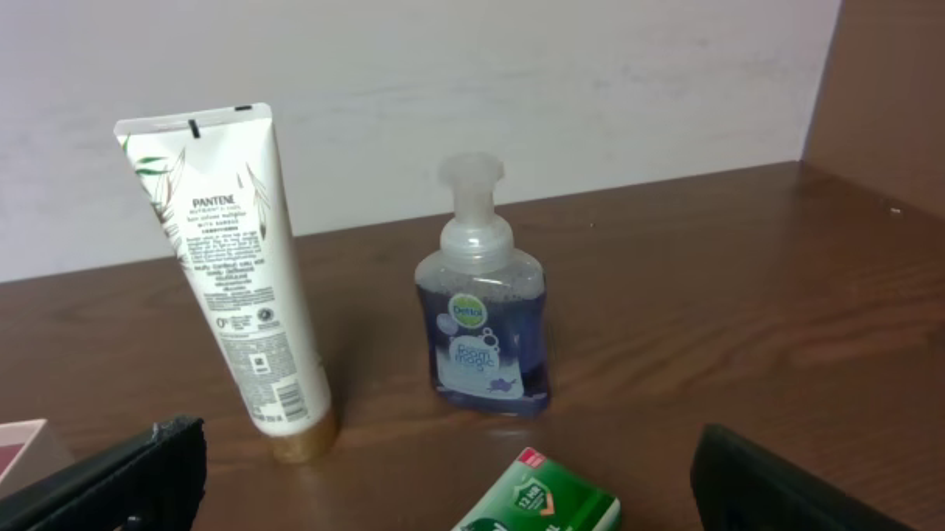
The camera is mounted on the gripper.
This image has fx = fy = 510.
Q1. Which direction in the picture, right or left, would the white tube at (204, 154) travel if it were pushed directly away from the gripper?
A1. Left.

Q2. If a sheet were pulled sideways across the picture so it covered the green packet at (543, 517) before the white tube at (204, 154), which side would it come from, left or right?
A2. Right.

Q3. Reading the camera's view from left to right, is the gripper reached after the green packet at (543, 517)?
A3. No.

